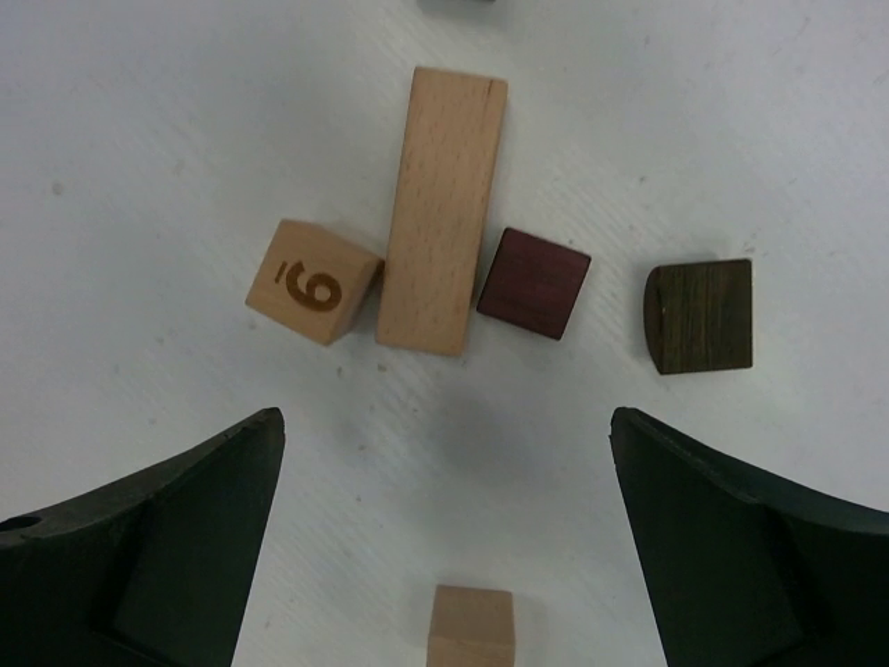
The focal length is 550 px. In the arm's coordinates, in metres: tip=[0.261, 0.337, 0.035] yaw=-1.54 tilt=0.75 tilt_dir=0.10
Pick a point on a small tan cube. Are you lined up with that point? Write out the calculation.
Small tan cube: pixel (470, 632)
Going straight down, the gripper lands at: (461, 376)
Offset right in the image ~ 0.004 m
Offset up in the image ~ -0.084 m
Image right, in the arm's axes = (cos(yaw), sin(yaw)) = (cos(-1.54), sin(-1.54)) = (0.031, -1.000)
Image up, in the arm's axes = (-sin(yaw), cos(yaw)) = (1.000, 0.031)
Move = offset right * image right + offset up * image up = 0.004 * (0.031, -1.000) + (-0.084) * (1.000, 0.031) = (-0.084, -0.007) m
New position = tip + move = (0.261, 0.337) + (-0.084, -0.007) = (0.177, 0.330) m
Distance to move = sqrt((-0.084)**2 + (-0.007)**2) = 0.084 m
Lined up (within 0.02 m)? 0.084 >= 0.02, so no
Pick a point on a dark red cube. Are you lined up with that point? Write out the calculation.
Dark red cube: pixel (534, 284)
Going straight down, the gripper lands at: (461, 376)
Offset right in the image ~ 0.024 m
Offset up in the image ~ 0.033 m
Image right, in the arm's axes = (cos(yaw), sin(yaw)) = (cos(-1.54), sin(-1.54)) = (0.031, -1.000)
Image up, in the arm's axes = (-sin(yaw), cos(yaw)) = (1.000, 0.031)
Move = offset right * image right + offset up * image up = 0.024 * (0.031, -1.000) + 0.033 * (1.000, 0.031) = (0.034, -0.023) m
New position = tip + move = (0.261, 0.337) + (0.034, -0.023) = (0.295, 0.314) m
Distance to move = sqrt(0.034**2 + (-0.023)**2) = 0.041 m
Lined up (within 0.02 m)? 0.041 >= 0.02, so no
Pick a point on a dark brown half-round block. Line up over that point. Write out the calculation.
Dark brown half-round block: pixel (699, 316)
Going straight down, the gripper lands at: (461, 376)
Offset right in the image ~ 0.075 m
Offset up in the image ~ 0.023 m
Image right, in the arm's axes = (cos(yaw), sin(yaw)) = (cos(-1.54), sin(-1.54)) = (0.031, -1.000)
Image up, in the arm's axes = (-sin(yaw), cos(yaw)) = (1.000, 0.031)
Move = offset right * image right + offset up * image up = 0.075 * (0.031, -1.000) + 0.023 * (1.000, 0.031) = (0.025, -0.074) m
New position = tip + move = (0.261, 0.337) + (0.025, -0.074) = (0.286, 0.263) m
Distance to move = sqrt(0.025**2 + (-0.074)**2) = 0.078 m
Lined up to begin with (within 0.02 m)? 0.078 >= 0.02, so no
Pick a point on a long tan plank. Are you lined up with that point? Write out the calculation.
Long tan plank: pixel (442, 209)
Going straight down, the gripper lands at: (461, 376)
Offset right in the image ~ -0.005 m
Offset up in the image ~ 0.056 m
Image right, in the arm's axes = (cos(yaw), sin(yaw)) = (cos(-1.54), sin(-1.54)) = (0.031, -1.000)
Image up, in the arm's axes = (-sin(yaw), cos(yaw)) = (1.000, 0.031)
Move = offset right * image right + offset up * image up = -0.005 * (0.031, -1.000) + 0.056 * (1.000, 0.031) = (0.056, 0.007) m
New position = tip + move = (0.261, 0.337) + (0.056, 0.007) = (0.317, 0.344) m
Distance to move = sqrt(0.056**2 + 0.007**2) = 0.056 m
Lined up (within 0.02 m)? 0.056 >= 0.02, so no
